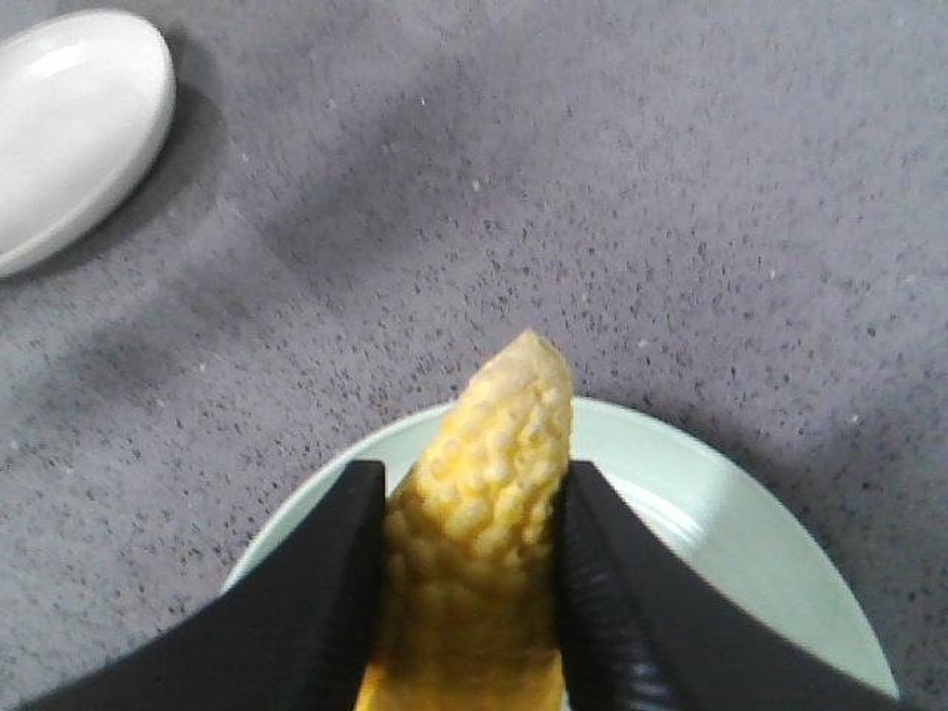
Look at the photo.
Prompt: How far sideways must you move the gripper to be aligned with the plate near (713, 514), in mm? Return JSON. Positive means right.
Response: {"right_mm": 71}

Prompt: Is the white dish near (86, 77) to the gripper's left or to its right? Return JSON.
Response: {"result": "left"}

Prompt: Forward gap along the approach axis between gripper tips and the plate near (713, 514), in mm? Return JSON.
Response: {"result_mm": 81}

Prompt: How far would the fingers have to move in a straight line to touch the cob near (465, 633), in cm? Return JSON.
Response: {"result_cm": 2.6}

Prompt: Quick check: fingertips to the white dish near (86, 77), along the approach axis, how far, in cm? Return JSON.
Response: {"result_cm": 36.9}

